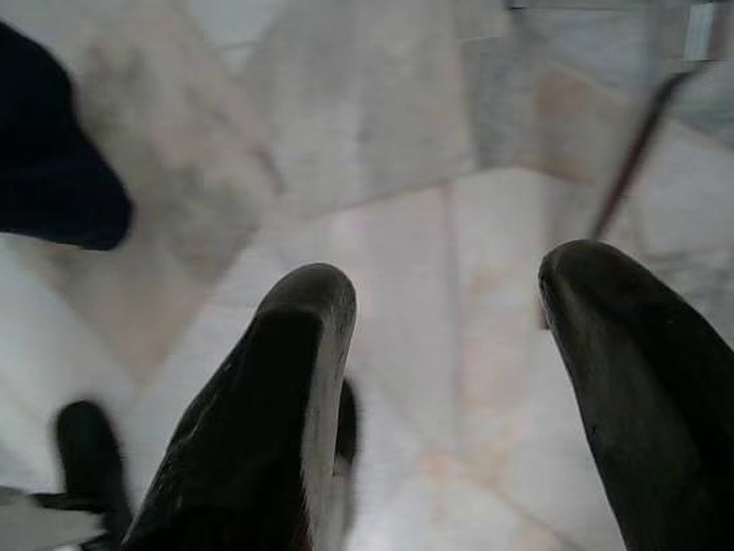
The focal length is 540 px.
Query: Is the surface at (x=361, y=452) nearer to the point the photo was taken from than the surface at (x=713, y=160)?
Result: yes
Query: Range to the surface at (x=433, y=123) (millimetres)? Just the number.
Result: 647
Query: Tell me how far into the scene the surface at (x=376, y=31) sits, measured from the camera. Report lengths in millimetres. Just the number.
Result: 652
Query: Can you tell how far the surface at (x=415, y=349) is from the camera (millimetres)? Just the number.
Result: 629
Query: how far away is the surface at (x=485, y=97) from the camera in this shot
Report lengths in millimetres. Just the number.
Result: 651
